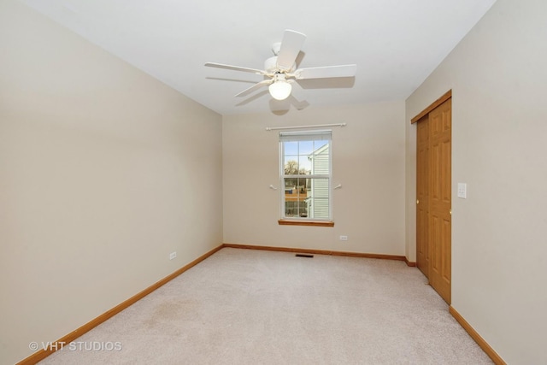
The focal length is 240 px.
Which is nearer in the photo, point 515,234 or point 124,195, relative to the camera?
point 515,234

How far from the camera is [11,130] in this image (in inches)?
61.5

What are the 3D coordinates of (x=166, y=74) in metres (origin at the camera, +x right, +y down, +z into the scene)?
(-1.22, -1.22, 2.74)

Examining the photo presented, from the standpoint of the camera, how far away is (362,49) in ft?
7.29

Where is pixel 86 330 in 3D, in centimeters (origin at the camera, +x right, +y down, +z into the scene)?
(-157, 124, 203)

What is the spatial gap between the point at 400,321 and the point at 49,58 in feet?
11.6

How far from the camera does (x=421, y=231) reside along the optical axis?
3264mm

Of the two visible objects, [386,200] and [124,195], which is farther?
[386,200]

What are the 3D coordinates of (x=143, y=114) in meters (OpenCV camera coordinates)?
(-1.43, -0.75, 2.65)

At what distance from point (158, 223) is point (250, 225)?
1800 millimetres

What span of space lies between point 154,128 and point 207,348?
230 cm

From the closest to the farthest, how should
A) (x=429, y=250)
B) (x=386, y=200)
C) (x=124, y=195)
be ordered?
(x=124, y=195), (x=429, y=250), (x=386, y=200)

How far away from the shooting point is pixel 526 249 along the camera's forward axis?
1.42m

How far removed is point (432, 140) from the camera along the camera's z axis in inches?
110

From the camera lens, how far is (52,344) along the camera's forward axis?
1796 millimetres

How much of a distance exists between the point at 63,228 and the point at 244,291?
1795 mm

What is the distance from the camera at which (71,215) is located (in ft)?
6.35

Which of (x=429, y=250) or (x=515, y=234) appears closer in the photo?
(x=515, y=234)

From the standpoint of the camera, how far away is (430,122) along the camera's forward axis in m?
2.83

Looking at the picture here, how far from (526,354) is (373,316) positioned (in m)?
1.03

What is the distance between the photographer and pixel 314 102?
149 inches

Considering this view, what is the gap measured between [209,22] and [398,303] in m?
3.10

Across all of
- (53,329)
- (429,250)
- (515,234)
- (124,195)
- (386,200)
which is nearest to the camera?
(515,234)
